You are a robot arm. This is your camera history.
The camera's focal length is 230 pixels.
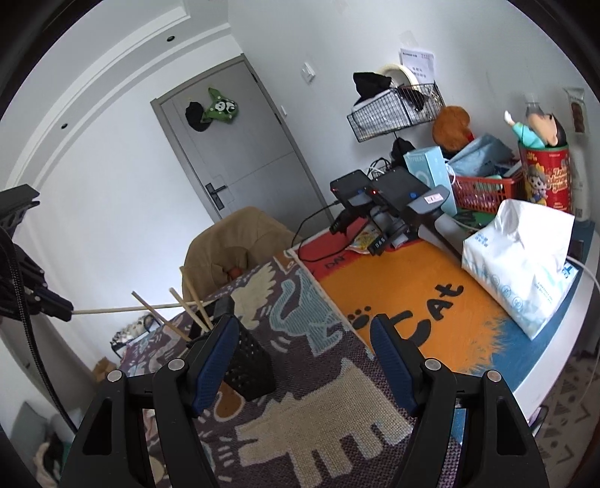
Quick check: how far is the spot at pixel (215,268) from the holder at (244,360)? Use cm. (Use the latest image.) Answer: 68.9 cm
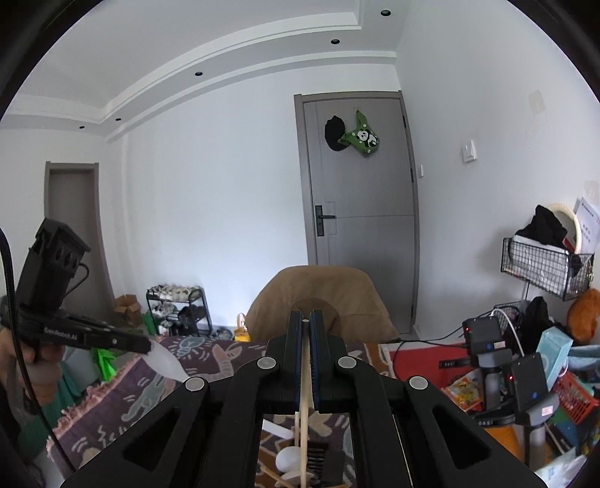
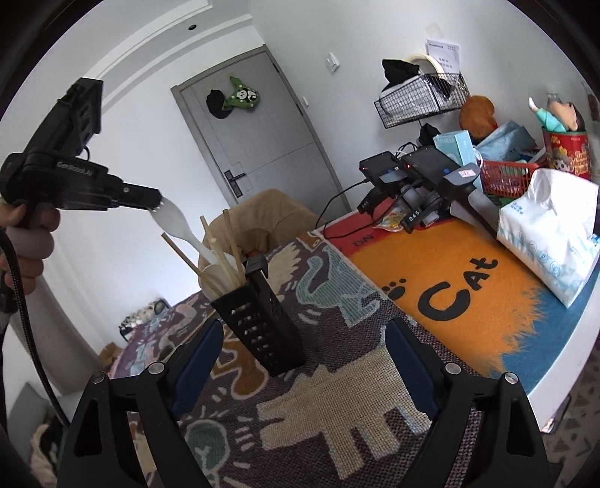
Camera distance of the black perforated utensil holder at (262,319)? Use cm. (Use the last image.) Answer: 22.2 cm
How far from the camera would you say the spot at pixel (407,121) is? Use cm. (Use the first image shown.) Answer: 40.6 cm
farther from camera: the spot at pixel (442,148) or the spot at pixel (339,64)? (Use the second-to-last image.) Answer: the spot at pixel (339,64)
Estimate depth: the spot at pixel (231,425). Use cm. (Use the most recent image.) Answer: 20.0 cm
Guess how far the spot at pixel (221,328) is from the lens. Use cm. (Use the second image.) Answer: 207.2 cm
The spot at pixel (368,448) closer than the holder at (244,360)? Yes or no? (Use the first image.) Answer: yes
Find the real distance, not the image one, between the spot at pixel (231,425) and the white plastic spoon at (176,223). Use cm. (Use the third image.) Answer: 22.5 cm
